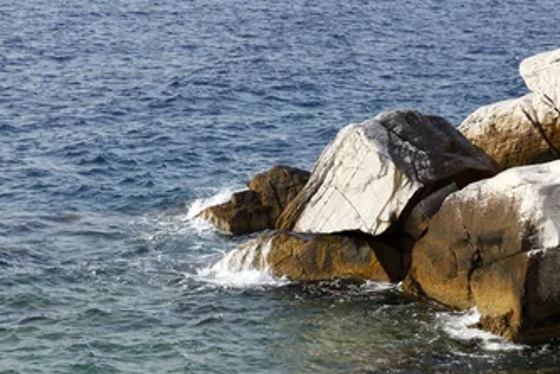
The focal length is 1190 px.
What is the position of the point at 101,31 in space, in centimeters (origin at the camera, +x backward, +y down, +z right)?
(-6855, -883, -1010)

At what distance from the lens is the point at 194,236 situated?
31639mm

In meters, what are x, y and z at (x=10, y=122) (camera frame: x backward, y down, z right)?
(-44.01, -2.35, -9.73)

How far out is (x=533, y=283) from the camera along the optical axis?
23.7m

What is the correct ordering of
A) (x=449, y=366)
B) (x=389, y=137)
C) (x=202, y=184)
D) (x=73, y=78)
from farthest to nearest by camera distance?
1. (x=73, y=78)
2. (x=202, y=184)
3. (x=389, y=137)
4. (x=449, y=366)

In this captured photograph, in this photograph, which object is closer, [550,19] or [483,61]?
[483,61]

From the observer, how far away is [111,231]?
32.0m

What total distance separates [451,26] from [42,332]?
4664 centimetres

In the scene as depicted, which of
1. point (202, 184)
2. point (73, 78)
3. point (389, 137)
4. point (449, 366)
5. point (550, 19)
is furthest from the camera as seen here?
point (550, 19)

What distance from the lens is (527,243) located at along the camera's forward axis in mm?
23862

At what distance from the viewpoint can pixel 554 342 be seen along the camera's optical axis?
77.9 feet

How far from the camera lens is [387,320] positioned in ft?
83.1

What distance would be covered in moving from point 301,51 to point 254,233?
28.9 meters

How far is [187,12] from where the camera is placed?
259 feet

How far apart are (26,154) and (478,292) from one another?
64.2 feet

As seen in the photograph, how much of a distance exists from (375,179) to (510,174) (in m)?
3.59

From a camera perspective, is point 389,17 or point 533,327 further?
point 389,17

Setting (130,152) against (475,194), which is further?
(130,152)

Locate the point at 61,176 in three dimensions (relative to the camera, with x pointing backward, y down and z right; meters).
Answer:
(-37.03, -0.34, -6.67)

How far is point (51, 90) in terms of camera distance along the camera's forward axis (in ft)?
165

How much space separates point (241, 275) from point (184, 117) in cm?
1772

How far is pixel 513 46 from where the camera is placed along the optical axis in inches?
2343

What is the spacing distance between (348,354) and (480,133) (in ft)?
29.4
